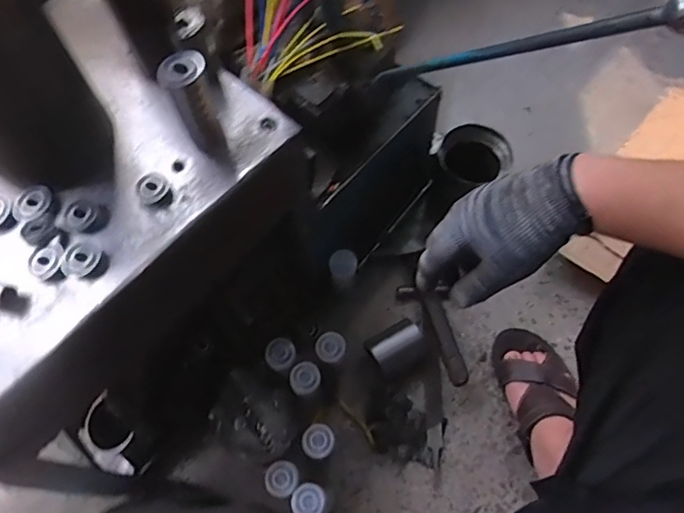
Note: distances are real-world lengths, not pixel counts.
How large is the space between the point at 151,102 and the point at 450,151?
1.550ft

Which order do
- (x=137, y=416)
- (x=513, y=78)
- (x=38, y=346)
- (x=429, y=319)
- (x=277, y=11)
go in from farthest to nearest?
1. (x=513, y=78)
2. (x=429, y=319)
3. (x=137, y=416)
4. (x=277, y=11)
5. (x=38, y=346)

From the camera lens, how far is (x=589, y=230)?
0.399 metres

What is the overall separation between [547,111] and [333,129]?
0.636 metres

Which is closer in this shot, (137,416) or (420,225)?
(137,416)

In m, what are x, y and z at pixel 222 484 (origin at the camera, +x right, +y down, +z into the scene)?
(-0.182, 0.346, 0.834)

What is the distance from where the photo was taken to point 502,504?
812mm

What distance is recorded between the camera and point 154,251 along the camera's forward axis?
1.715 feet

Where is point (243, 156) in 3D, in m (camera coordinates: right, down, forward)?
(-0.103, -0.105, 0.569)

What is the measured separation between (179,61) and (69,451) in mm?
643

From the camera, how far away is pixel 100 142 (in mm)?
562

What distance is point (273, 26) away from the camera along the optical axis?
0.688 metres

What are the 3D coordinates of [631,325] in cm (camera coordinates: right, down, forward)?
(27.7, 6.6, 52.3)

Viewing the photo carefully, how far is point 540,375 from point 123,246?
632 millimetres

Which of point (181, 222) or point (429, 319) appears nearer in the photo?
point (181, 222)

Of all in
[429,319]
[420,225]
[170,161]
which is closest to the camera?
[170,161]

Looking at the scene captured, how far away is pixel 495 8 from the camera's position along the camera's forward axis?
132.7 centimetres

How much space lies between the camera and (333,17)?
0.658m

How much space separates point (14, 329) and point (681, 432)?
58.4 cm

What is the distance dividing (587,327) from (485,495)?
1.319 feet

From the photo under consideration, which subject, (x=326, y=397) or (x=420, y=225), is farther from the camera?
(x=420, y=225)

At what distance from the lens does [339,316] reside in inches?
37.59

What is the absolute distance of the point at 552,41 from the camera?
0.424 meters
